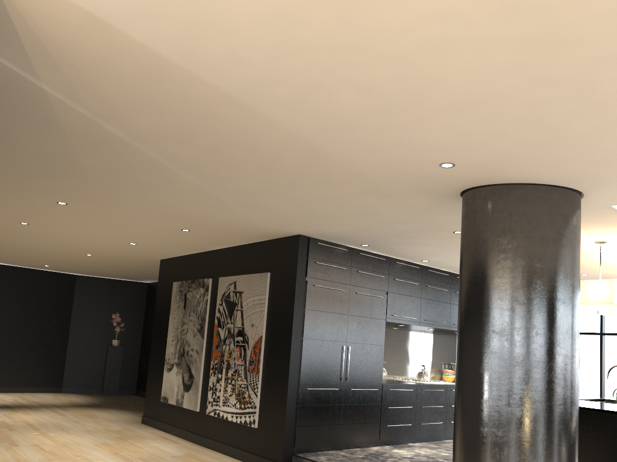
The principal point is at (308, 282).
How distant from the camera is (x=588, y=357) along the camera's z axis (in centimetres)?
926

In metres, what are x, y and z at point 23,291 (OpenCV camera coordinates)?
(-6.28, 0.21, 11.71)

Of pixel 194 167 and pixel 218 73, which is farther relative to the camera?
pixel 194 167

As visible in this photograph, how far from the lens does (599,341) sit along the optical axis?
9157mm

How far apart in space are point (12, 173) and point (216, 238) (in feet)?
8.72

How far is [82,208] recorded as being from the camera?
18.8ft

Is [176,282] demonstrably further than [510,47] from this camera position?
Yes

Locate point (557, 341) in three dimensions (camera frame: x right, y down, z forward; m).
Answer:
(1.77, 0.43, 3.78)

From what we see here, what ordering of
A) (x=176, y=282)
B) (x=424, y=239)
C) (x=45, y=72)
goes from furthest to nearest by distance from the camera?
(x=176, y=282), (x=424, y=239), (x=45, y=72)

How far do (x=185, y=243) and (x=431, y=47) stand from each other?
5.58 m

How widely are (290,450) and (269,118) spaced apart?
4044 mm

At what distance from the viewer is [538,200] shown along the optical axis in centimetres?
389

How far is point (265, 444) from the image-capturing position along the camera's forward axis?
6.17m

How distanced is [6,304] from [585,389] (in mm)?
11642

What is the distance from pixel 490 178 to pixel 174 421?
5.93 m

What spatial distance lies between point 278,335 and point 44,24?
439 cm

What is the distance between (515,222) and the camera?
3.89 m

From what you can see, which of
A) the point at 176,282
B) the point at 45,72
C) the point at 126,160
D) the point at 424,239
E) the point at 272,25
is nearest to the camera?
the point at 272,25

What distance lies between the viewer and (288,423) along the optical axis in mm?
5977

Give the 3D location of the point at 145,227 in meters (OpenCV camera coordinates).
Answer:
(-1.99, -0.66, 6.51)

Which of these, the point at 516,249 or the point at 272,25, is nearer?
the point at 272,25

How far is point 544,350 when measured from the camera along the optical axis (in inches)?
148

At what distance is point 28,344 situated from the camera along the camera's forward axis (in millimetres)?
11730
